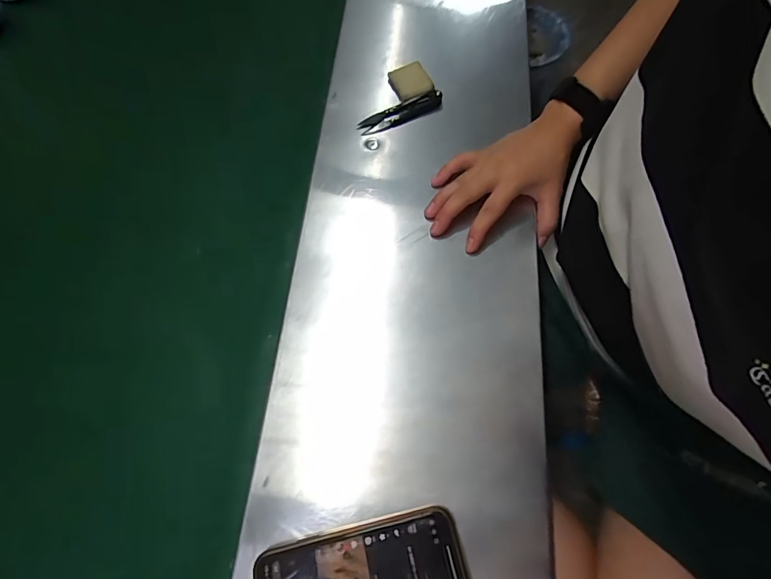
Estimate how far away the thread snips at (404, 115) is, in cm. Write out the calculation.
Edges: (357, 129), (442, 93)
Physical size ≈ 10.7 cm
Size in pixels = √((442 − 357)² + (129 − 93)²) = 92 px
Focal length ≈ 420 px
Distance = focal length × physical size / size in pixels = 420 × 10.7 / 92 = 48.8 cm
